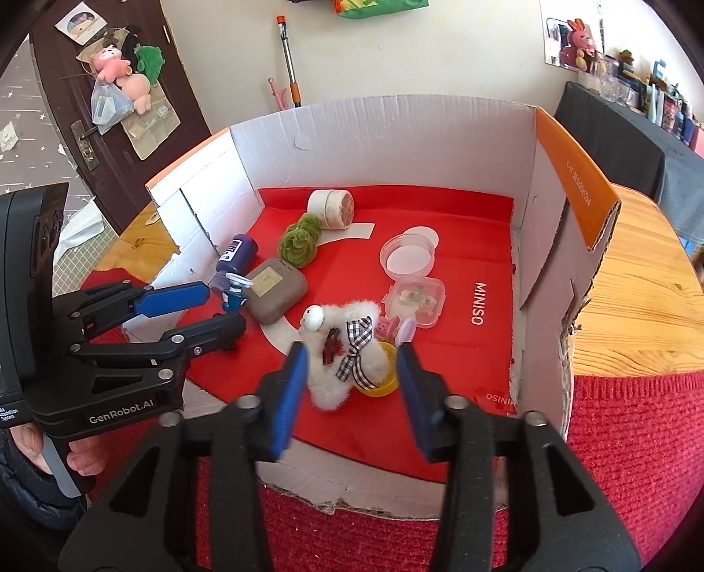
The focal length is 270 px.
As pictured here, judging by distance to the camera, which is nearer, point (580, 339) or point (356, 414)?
point (580, 339)

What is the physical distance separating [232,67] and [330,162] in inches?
52.52

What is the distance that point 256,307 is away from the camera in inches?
7.07

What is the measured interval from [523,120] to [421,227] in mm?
124

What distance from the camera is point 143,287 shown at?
0.152m

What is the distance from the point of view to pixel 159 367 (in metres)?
0.099

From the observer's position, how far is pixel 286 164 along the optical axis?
24.4 cm

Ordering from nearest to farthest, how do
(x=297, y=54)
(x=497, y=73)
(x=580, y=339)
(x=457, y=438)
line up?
(x=457, y=438)
(x=580, y=339)
(x=497, y=73)
(x=297, y=54)

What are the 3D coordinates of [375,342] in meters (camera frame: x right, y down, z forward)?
(0.013, 0.031, 0.135)

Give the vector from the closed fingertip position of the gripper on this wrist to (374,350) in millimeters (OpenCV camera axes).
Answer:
(11, -2, 2)

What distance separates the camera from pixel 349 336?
0.445 feet

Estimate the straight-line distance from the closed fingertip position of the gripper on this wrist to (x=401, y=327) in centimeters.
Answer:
3.5

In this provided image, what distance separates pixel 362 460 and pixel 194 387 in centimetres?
12.5

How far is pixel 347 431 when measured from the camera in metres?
0.128

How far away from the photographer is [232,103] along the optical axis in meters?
1.139

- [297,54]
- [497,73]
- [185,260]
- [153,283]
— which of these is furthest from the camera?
[297,54]

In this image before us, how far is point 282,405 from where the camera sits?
0.075 metres

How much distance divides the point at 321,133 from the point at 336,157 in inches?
1.02

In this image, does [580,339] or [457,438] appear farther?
[580,339]

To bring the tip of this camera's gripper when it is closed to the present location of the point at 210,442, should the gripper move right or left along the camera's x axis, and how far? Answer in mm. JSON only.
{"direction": "left", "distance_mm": 41}

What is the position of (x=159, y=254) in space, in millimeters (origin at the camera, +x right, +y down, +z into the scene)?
(-274, -38, 321)

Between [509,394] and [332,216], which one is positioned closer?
[509,394]

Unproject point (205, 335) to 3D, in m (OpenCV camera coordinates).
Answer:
(-0.080, 0.031, 0.134)

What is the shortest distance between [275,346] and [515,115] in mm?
231

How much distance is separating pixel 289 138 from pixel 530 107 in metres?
0.204

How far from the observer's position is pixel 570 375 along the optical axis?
0.255 feet

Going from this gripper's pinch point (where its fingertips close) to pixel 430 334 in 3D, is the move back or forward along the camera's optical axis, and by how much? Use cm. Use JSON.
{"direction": "forward", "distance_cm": 3.0}
